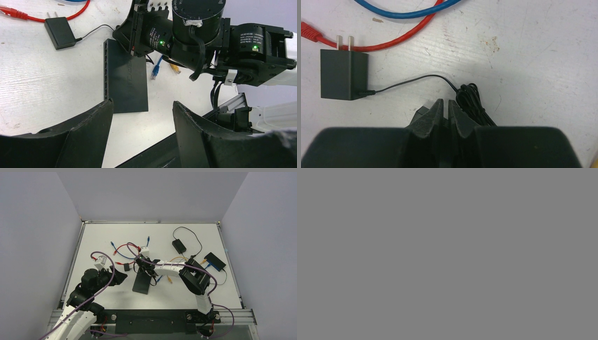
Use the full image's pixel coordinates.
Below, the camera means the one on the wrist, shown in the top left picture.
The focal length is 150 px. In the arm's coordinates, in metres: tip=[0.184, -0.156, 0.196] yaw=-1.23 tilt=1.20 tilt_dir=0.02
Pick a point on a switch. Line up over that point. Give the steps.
Switch: at (127, 83)
Going straight down, the gripper lands at: (84, 109)
Error right in the picture ≈ 0.080 m
Error up in the picture ≈ 0.061 m
Picture right, in the arm's axes = (cos(yaw), sin(yaw)) = (cos(-1.23), sin(-1.23)) = (0.334, -0.942)
Picture up, in the arm's axes = (-sin(yaw), cos(yaw)) = (0.942, 0.334)
Move = error right × picture right + error up × picture up = 0.080 × (0.334, -0.942) + 0.061 × (0.942, 0.334) = (0.084, -0.055) m
Goal = tip + move = (0.184, -0.156) + (0.084, -0.055) = (0.268, -0.211) m
Distance to move = √(0.084² + (-0.055)²) = 0.100 m
Already lined up (within 0.02 m)? 0.100 ≥ 0.02, so no
